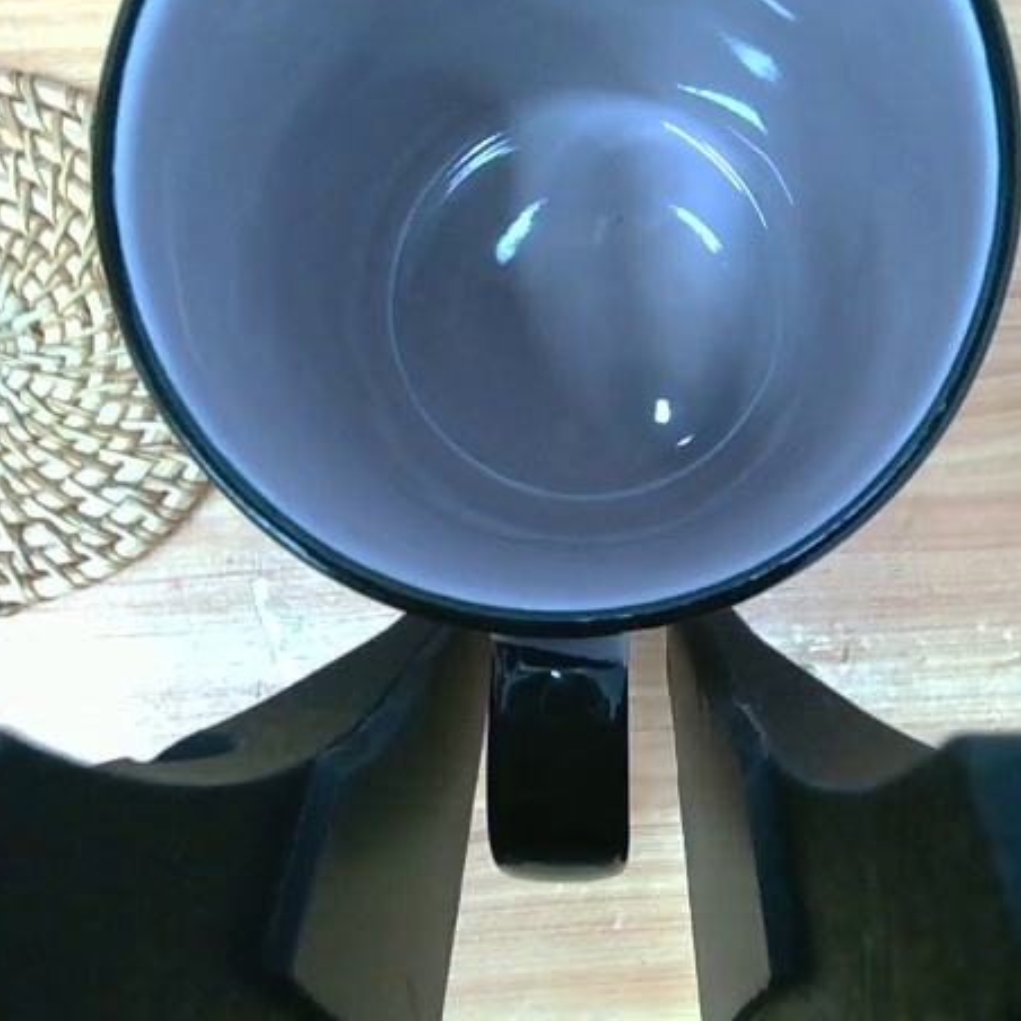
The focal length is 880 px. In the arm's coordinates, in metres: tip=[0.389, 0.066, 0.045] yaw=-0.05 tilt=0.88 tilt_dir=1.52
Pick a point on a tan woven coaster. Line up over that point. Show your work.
Tan woven coaster: pixel (48, 473)
Going straight down, the gripper lands at: (579, 588)
Error right in the image: about -0.106 m
Error up in the image: about 0.020 m
Image right, in the arm's axes = (cos(yaw), sin(yaw)) = (cos(-0.05), sin(-0.05)) = (0.999, -0.050)
Image up, in the arm's axes = (-sin(yaw), cos(yaw)) = (0.050, 0.999)
Move = error right * image right + error up * image up = -0.106 * (0.999, -0.050) + 0.020 * (0.050, 0.999) = (-0.105, 0.025) m
New position = tip + move = (0.389, 0.066) + (-0.105, 0.025) = (0.284, 0.091) m
Distance to move = sqrt((-0.105)^2 + 0.025^2) = 0.108 m
Already lined up (within 0.02 m)? 0.108 >= 0.02, so no
